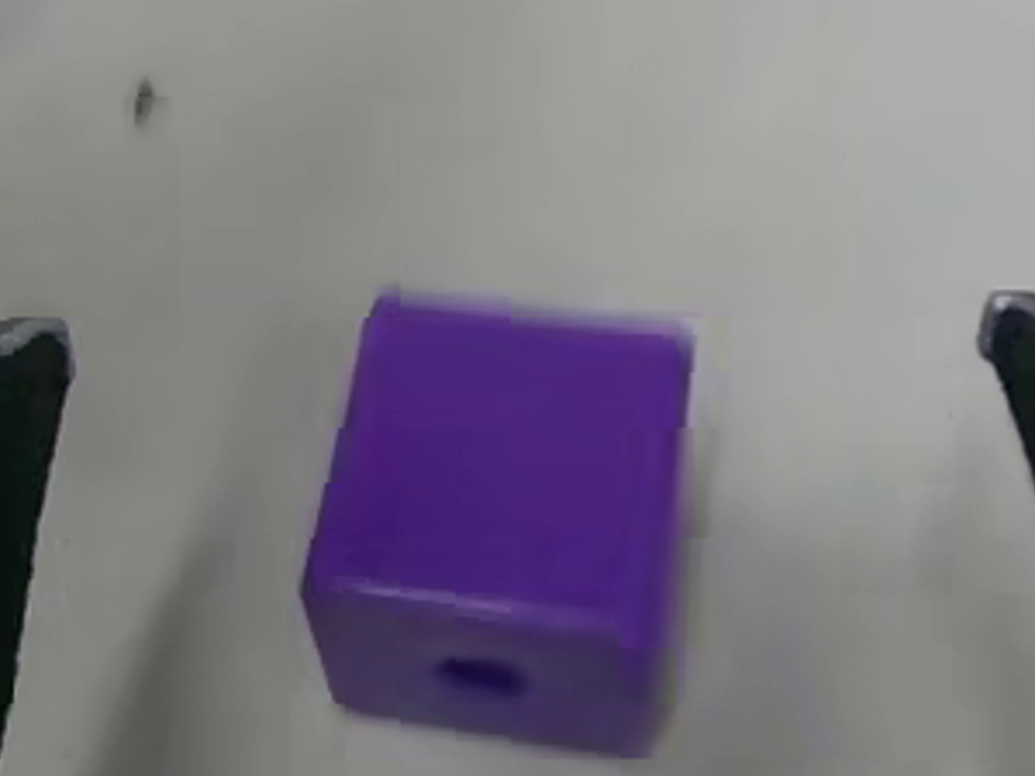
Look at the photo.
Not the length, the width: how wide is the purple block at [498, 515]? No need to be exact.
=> Just about 0.03 meters.
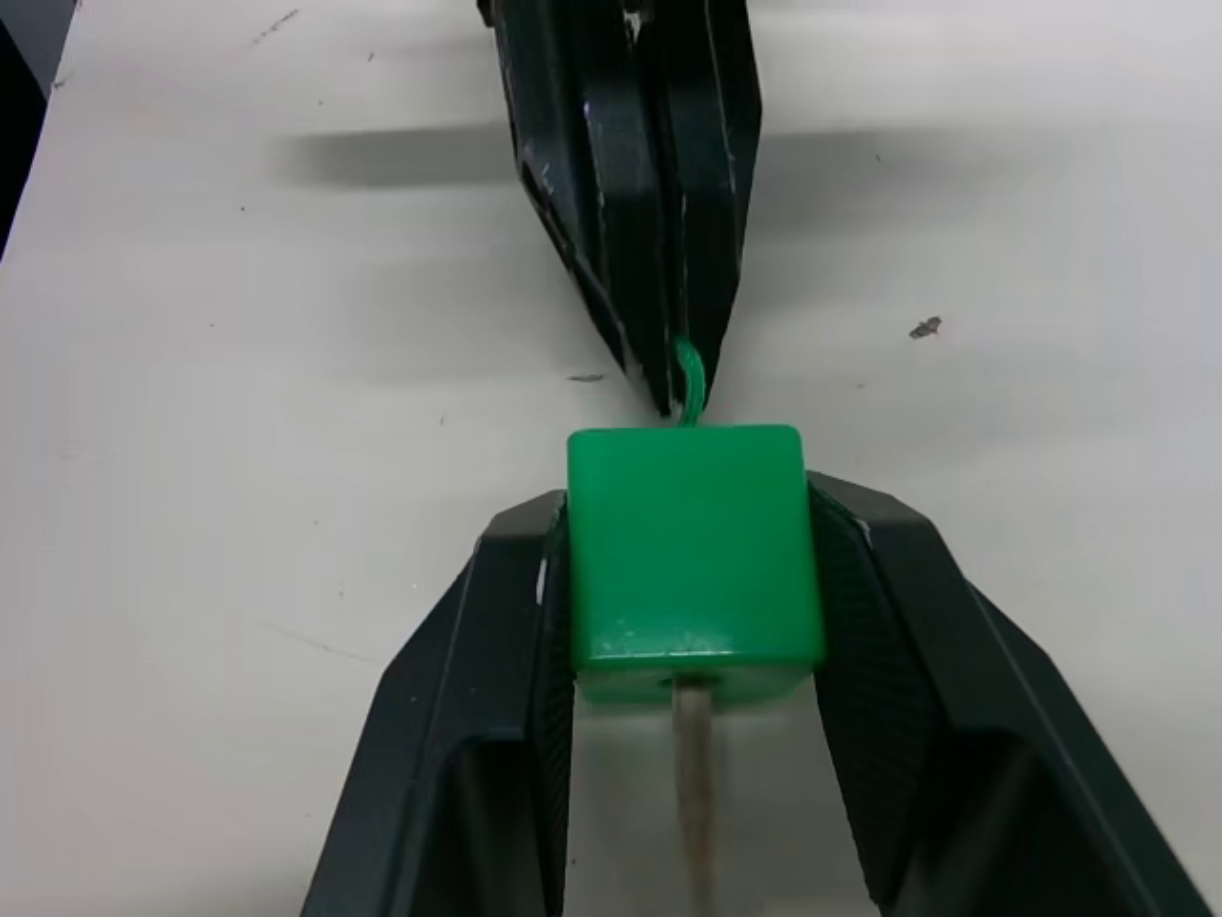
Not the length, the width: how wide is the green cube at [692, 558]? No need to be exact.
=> Just about 0.03 meters.
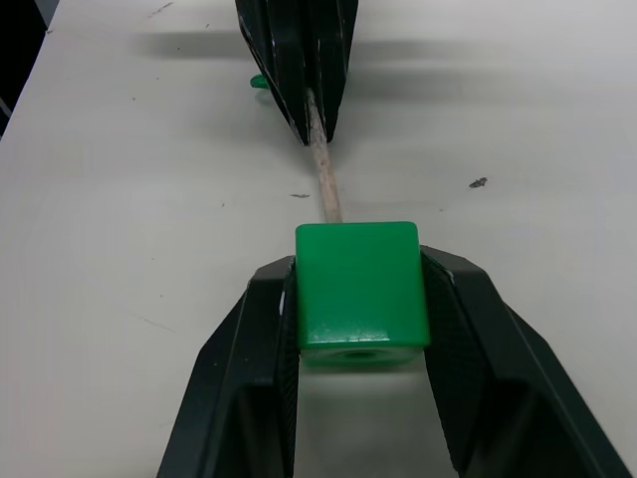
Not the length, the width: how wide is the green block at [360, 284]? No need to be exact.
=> Just about 0.03 meters.
